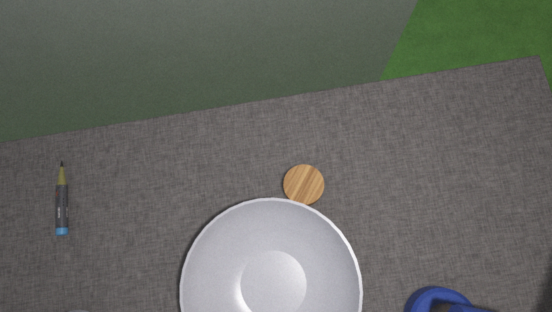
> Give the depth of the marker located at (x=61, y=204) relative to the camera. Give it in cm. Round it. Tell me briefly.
49 centimetres from the camera.
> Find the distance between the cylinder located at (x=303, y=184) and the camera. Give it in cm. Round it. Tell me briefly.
Roughly 47 centimetres from the viewpoint.
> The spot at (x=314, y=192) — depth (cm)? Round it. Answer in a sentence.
That's 47 centimetres.
